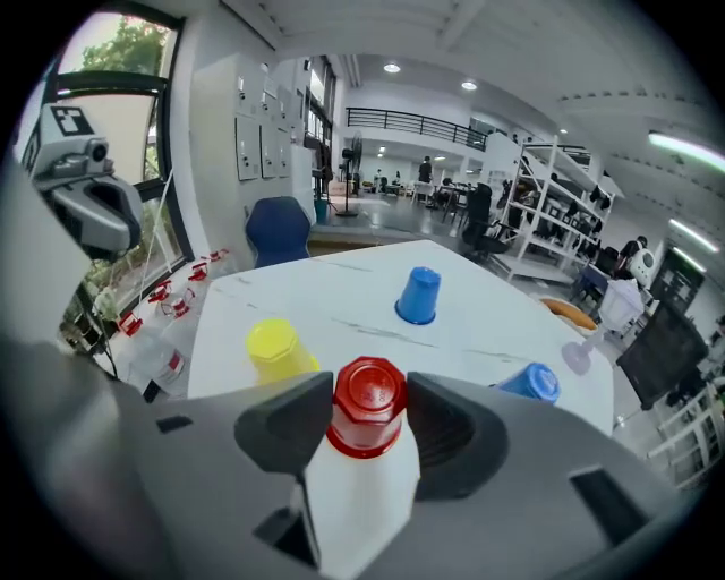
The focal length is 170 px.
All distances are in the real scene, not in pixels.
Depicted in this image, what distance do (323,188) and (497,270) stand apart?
3.314 metres

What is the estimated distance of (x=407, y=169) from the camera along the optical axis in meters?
4.511

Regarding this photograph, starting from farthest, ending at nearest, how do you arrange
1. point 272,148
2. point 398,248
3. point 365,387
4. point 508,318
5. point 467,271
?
point 272,148, point 398,248, point 467,271, point 508,318, point 365,387

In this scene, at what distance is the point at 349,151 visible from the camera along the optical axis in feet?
7.633

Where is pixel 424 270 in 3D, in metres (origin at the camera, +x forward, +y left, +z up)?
(0.262, -0.088, 0.028)

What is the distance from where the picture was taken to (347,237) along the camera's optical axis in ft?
7.287

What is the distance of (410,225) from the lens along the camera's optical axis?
2831mm

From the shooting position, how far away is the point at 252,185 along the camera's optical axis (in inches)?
39.15

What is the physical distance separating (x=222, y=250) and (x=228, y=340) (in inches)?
51.09

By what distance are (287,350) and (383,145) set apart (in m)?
5.913

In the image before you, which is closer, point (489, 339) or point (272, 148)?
point (489, 339)

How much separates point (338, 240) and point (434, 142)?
16.471ft

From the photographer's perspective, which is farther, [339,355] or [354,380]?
[339,355]

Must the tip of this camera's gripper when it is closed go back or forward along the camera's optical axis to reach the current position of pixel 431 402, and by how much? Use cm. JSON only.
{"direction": "back", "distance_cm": 3.8}

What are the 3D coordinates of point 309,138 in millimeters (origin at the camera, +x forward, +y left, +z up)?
(2421, 1056, 2697)

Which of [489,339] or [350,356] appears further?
[489,339]

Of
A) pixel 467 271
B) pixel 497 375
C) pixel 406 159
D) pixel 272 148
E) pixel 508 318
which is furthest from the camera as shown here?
pixel 406 159

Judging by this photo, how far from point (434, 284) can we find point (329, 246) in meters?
2.072

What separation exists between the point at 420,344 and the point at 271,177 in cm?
167.0

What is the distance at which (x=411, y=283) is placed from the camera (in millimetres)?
257

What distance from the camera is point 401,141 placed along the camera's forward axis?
13.755 ft

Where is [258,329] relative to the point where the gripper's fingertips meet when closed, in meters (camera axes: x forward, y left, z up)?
(0.035, 0.095, 0.014)

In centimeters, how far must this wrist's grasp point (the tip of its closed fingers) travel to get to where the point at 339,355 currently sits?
12.0

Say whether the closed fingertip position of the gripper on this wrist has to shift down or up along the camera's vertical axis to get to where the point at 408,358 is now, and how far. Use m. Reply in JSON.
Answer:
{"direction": "down", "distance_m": 0.043}

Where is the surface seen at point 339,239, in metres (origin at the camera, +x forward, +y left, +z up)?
(2.165, 0.378, 0.630)

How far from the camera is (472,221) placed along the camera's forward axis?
6.223ft

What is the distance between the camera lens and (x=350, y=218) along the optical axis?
114.35 inches
